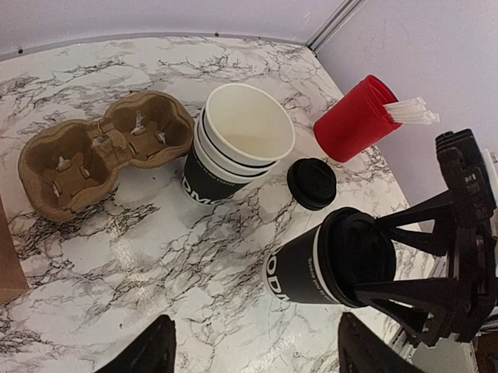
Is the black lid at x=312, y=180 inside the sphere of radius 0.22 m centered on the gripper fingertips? no
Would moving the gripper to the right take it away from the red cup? no
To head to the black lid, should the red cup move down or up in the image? down
